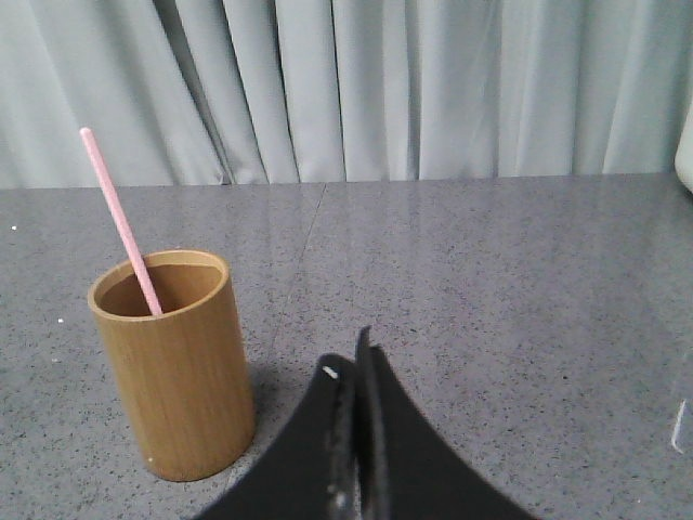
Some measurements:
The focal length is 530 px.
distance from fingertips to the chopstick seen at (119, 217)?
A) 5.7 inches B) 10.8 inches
B
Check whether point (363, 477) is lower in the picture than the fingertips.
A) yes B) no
A
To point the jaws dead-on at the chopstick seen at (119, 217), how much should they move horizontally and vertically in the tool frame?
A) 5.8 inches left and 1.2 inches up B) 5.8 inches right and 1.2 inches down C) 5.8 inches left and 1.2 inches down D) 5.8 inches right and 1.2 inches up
C
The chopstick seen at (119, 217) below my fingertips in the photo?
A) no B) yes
A
